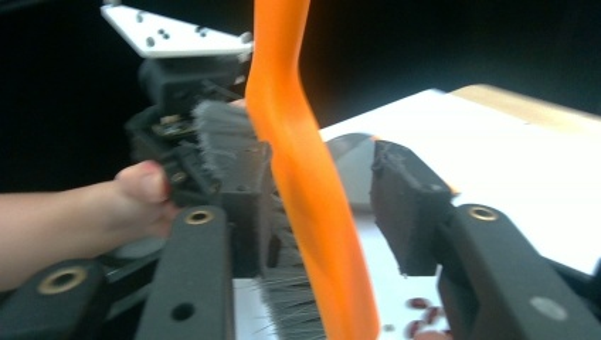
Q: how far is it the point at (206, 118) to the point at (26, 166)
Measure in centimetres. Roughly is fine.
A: 88 centimetres
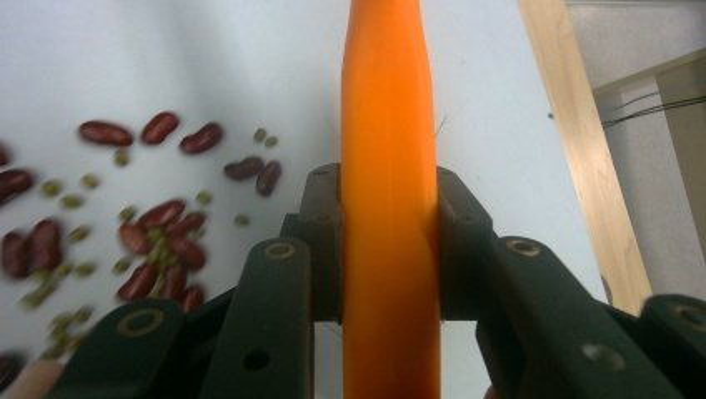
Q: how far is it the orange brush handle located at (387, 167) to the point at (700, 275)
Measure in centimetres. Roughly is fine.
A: 181 centimetres
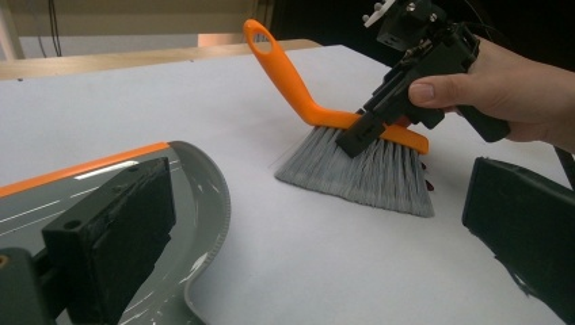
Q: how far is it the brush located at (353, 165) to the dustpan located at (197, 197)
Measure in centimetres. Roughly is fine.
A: 14 centimetres
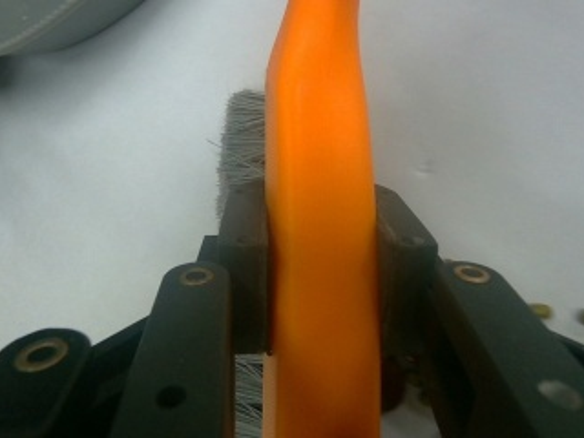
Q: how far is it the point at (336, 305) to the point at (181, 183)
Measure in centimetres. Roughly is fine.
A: 10 centimetres
